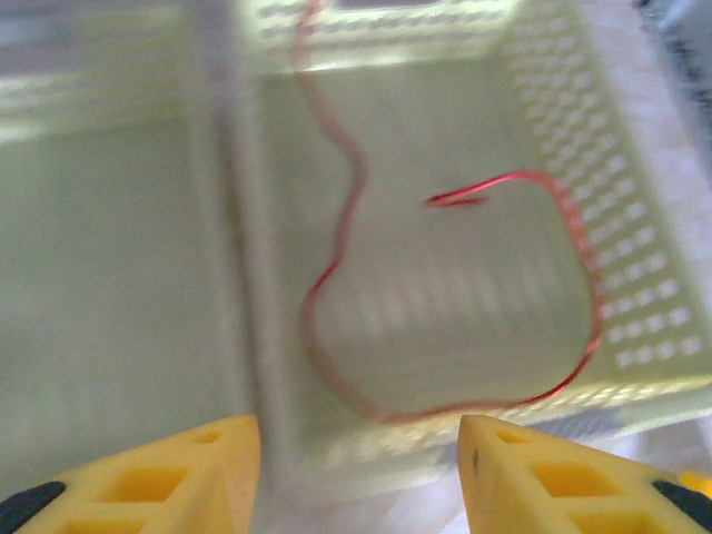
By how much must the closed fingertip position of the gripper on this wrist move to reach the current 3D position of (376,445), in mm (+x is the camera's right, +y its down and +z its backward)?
(9, 49, -117)

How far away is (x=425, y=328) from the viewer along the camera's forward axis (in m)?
0.276

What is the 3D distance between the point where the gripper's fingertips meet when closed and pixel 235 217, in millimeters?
163

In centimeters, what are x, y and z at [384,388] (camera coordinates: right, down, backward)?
(1.7, 7.0, -26.2)

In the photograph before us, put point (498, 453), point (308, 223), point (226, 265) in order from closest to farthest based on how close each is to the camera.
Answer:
point (498, 453), point (226, 265), point (308, 223)

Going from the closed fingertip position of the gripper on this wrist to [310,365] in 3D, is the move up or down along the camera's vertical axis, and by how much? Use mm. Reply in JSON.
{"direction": "down", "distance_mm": 21}

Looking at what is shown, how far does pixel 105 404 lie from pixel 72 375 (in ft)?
0.086

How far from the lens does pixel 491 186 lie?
0.312 metres

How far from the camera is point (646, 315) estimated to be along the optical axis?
237mm

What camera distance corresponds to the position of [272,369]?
0.183m

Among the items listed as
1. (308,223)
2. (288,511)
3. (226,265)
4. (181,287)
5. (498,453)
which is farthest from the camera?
(308,223)

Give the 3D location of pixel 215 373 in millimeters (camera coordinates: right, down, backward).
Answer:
(-83, 60, -257)

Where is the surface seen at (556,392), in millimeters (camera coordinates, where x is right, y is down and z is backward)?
(122, 73, -265)

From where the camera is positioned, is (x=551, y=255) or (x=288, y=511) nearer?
(x=288, y=511)

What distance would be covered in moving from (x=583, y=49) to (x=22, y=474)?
15.73 inches

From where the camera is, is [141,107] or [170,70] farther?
[141,107]

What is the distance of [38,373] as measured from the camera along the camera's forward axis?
250mm

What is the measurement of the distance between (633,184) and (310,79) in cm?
22.9

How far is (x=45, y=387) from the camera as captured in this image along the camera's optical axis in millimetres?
248

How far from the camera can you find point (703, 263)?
0.310 m

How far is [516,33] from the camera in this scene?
317 mm

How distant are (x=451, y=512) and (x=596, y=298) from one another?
0.156 metres

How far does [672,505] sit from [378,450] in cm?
14.4

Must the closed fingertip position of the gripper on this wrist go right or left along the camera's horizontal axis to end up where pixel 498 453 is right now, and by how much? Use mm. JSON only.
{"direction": "right", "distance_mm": 23}

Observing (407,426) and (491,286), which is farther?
(491,286)

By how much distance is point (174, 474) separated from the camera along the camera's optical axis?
71 mm

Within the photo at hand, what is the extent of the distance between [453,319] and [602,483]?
0.214m
